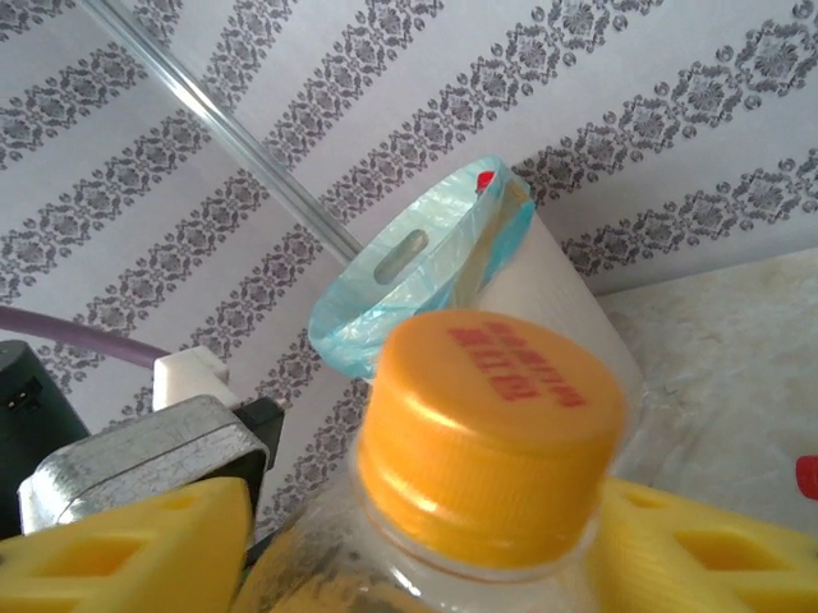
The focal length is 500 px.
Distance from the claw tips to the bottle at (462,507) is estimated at 3.2 cm.
